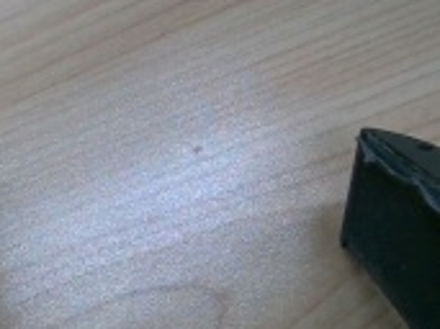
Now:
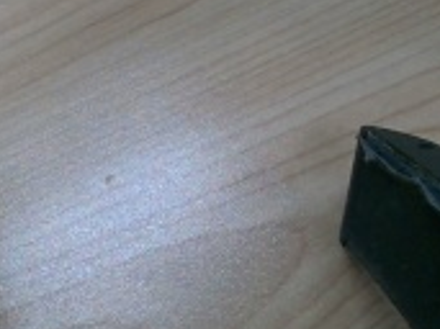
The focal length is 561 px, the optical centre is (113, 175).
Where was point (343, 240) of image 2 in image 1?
on the gripper
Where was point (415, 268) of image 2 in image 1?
on the gripper
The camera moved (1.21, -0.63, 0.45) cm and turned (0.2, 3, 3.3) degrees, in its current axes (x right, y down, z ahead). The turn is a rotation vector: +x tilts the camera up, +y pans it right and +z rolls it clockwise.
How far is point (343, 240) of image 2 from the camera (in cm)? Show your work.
Same point in image 1: it moves with the camera, so can't triangulate
Depth: about 10.9 cm
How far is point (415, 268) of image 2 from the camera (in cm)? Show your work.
Same point in image 1: it moves with the camera, so can't triangulate
Depth: about 8.1 cm
